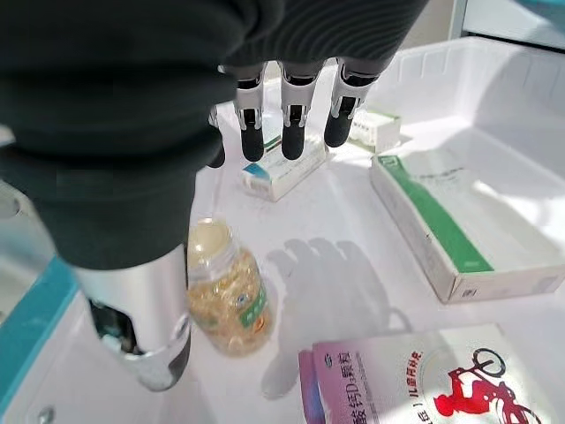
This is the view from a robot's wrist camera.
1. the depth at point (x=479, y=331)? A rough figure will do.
16 centimetres from the camera.
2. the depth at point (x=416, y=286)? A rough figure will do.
22 centimetres from the camera.
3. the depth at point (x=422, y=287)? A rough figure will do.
22 centimetres from the camera.
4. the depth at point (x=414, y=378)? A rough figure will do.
15 centimetres from the camera.
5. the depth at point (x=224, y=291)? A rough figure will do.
17 centimetres from the camera.
